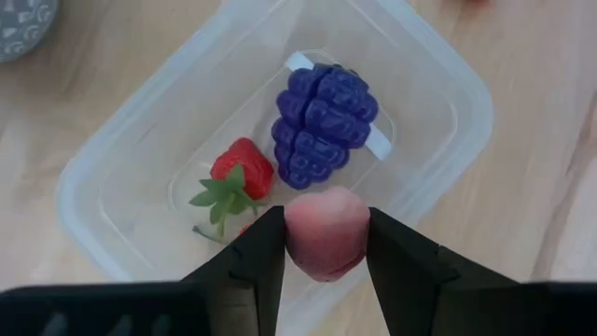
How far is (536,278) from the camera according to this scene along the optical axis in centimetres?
18.0

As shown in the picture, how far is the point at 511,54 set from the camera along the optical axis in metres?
0.184

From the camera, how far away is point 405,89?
18.3 centimetres

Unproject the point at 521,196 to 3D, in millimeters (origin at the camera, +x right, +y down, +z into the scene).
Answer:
(134, 16, 181)

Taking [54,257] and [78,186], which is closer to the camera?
[78,186]

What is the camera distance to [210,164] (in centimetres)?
18.0

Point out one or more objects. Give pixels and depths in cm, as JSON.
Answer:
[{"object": "tupperware", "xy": [448, 103], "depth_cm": 18.3}]

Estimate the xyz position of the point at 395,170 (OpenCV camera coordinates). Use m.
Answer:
(0.057, 0.000, 0.181)

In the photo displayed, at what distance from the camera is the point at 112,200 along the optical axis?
180 millimetres

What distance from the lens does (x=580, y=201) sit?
7.13 inches

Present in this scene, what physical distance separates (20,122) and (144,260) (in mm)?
113

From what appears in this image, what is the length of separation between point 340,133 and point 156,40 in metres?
0.131

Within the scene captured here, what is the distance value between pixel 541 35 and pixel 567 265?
0.141 metres

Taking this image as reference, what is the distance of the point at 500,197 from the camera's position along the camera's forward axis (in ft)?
0.594

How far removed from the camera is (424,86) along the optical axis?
18.3 centimetres

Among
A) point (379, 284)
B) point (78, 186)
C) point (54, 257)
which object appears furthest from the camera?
point (54, 257)

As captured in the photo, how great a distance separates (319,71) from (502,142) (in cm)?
12.6

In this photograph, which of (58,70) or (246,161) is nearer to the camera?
(246,161)
